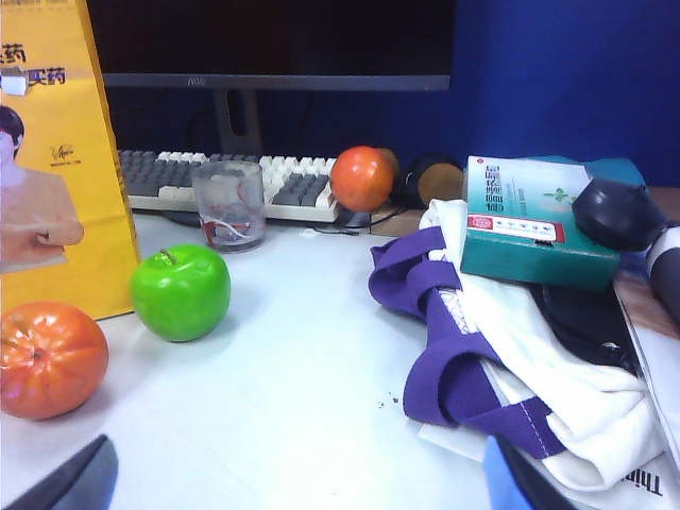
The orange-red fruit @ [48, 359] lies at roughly 30.4 centimeters from the camera.
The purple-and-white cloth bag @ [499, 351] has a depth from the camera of 30.8 centimeters.
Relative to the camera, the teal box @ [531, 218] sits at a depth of 37.7 centimeters.
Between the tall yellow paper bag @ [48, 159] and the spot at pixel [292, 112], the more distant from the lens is the spot at pixel [292, 112].
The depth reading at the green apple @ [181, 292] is 37.6 centimeters.
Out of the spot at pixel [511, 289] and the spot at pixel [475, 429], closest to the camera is the spot at pixel [475, 429].
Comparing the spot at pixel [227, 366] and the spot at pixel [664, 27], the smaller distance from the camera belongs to the spot at pixel [227, 366].
